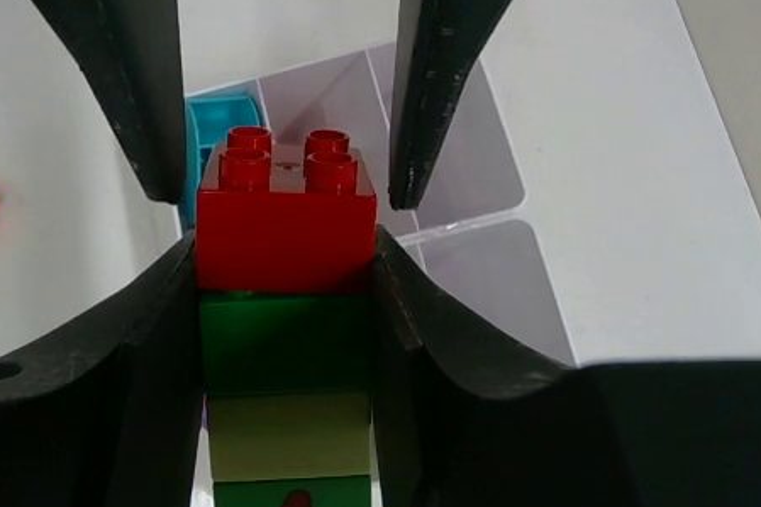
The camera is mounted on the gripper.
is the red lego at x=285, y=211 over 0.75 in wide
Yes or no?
yes
